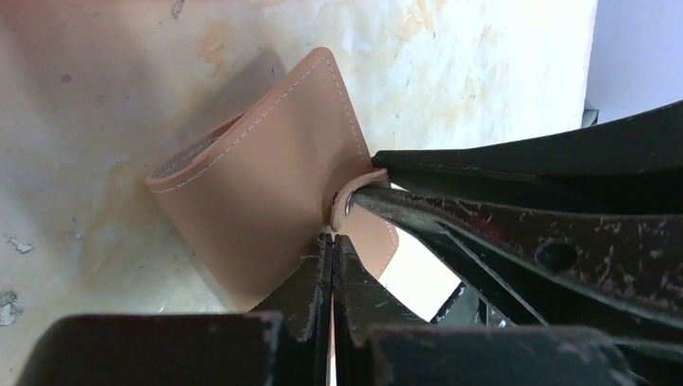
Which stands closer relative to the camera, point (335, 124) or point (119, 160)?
point (119, 160)

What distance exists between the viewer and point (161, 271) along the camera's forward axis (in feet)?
0.397

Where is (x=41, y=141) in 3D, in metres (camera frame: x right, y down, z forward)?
(-0.069, -0.012, 0.091)

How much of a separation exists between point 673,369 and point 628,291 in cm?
4.1

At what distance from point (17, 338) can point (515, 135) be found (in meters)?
0.343

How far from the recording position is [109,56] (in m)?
0.099

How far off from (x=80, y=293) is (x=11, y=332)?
16 mm

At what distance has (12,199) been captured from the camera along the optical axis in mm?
89

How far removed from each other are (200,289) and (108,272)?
1.24 inches

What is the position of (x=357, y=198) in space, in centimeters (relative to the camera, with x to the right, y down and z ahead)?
(0.6, 0.2, 15.4)

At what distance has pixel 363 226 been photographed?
0.545ft

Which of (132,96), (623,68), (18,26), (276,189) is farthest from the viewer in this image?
(623,68)

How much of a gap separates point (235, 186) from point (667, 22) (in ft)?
2.017

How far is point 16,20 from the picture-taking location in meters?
0.084

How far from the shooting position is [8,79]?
8.5cm

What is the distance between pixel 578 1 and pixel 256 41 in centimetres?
41.7

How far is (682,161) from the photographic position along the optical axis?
0.083 m

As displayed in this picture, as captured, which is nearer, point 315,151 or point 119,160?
point 119,160

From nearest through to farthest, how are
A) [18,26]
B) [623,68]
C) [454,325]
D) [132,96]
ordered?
1. [18,26]
2. [132,96]
3. [454,325]
4. [623,68]

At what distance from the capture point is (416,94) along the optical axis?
211 mm

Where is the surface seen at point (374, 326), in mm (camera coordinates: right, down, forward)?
(6, 23, 72)

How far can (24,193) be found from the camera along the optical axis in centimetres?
9.1

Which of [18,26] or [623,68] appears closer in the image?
[18,26]
